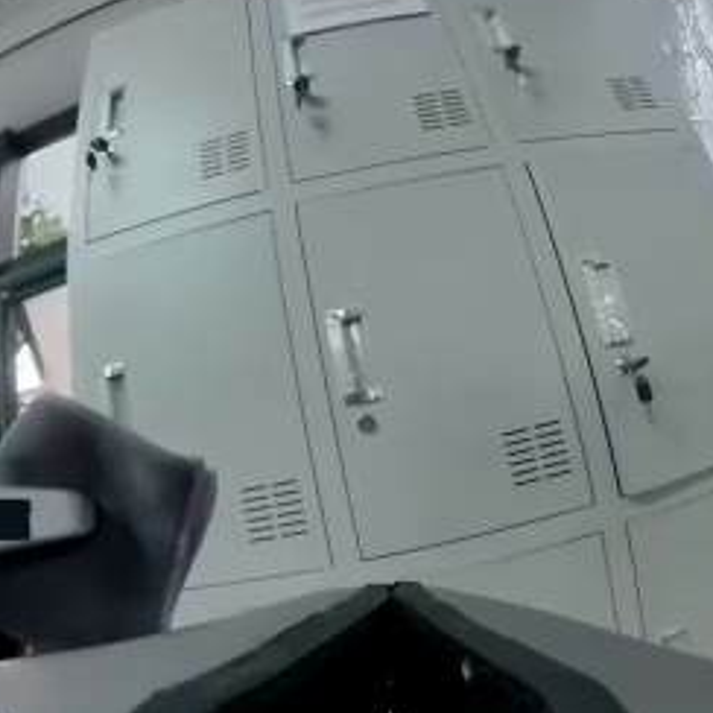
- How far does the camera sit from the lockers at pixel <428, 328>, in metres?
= 0.479
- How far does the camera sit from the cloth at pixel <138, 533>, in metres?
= 0.191
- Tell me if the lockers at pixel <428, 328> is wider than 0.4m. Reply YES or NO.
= NO
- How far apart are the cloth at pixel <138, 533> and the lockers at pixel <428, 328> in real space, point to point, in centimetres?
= 35.7
